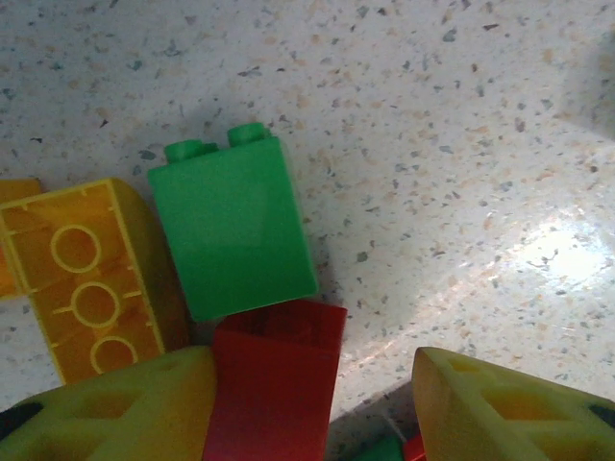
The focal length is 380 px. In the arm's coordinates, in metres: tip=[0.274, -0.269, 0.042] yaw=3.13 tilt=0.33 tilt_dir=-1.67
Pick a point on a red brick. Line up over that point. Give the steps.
Red brick: pixel (274, 384)
Where the gripper would land: (312, 367)
Offset right in the picture ≈ -0.009 m
Offset up in the picture ≈ -0.004 m
Picture right, in the arm's axes = (cos(yaw), sin(yaw)) = (cos(3.13), sin(3.13)) = (-1.000, 0.012)
Picture up, in the arm's axes = (-sin(yaw), cos(yaw)) = (-0.012, -1.000)
Move = offset right · picture right + offset up · picture up = -0.009 · (-1.000, 0.012) + (-0.004) · (-0.012, -1.000) = (0.009, 0.004) m
Goal = tip + move = (0.274, -0.269) + (0.009, 0.004) = (0.283, -0.265) m
Length of the move = √(0.009² + 0.004²) = 0.010 m
Already lined up (within 0.02 m)? 0.010 < 0.02, so yes
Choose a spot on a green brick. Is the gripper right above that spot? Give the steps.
Green brick: pixel (235, 230)
Where the gripper would land: (312, 367)
Offset right in the picture ≈ -0.017 m
Offset up in the picture ≈ 0.035 m
Picture right, in the arm's axes = (cos(yaw), sin(yaw)) = (cos(3.13), sin(3.13)) = (-1.000, 0.012)
Picture up, in the arm's axes = (-sin(yaw), cos(yaw)) = (-0.012, -1.000)
Move = offset right · picture right + offset up · picture up = -0.017 · (-1.000, 0.012) + 0.035 · (-0.012, -1.000) = (0.017, -0.035) m
Goal = tip + move = (0.274, -0.269) + (0.017, -0.035) = (0.291, -0.304) m
Length of the move = √(0.017² + (-0.035)²) = 0.039 m
Lined up (within 0.02 m)? 0.039 ≥ 0.02, so no
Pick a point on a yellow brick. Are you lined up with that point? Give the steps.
Yellow brick: pixel (82, 279)
Where the gripper would land: (312, 367)
Offset right in the picture ≈ -0.067 m
Offset up in the picture ≈ 0.018 m
Picture right, in the arm's axes = (cos(yaw), sin(yaw)) = (cos(3.13), sin(3.13)) = (-1.000, 0.012)
Picture up, in the arm's axes = (-sin(yaw), cos(yaw)) = (-0.012, -1.000)
Move = offset right · picture right + offset up · picture up = -0.067 · (-1.000, 0.012) + 0.018 · (-0.012, -1.000) = (0.067, -0.019) m
Goal = tip + move = (0.274, -0.269) + (0.067, -0.019) = (0.341, -0.288) m
Length of the move = √(0.067² + (-0.019)²) = 0.070 m
Lined up (within 0.02 m)? 0.070 ≥ 0.02, so no
